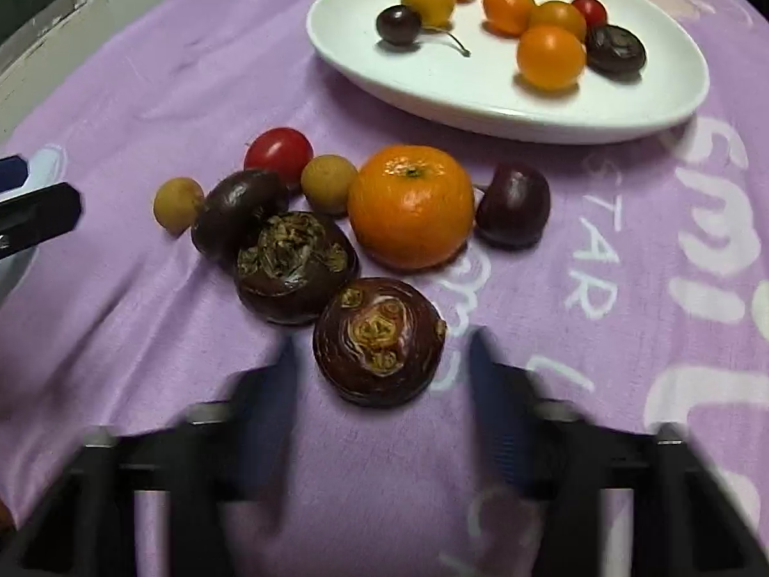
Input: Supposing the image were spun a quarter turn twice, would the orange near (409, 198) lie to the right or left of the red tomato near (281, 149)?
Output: Left.
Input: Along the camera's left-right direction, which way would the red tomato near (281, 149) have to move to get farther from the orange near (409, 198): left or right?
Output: Left.
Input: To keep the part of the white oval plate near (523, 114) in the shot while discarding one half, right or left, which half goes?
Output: Left.
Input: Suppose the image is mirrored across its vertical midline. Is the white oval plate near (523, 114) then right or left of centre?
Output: Left.
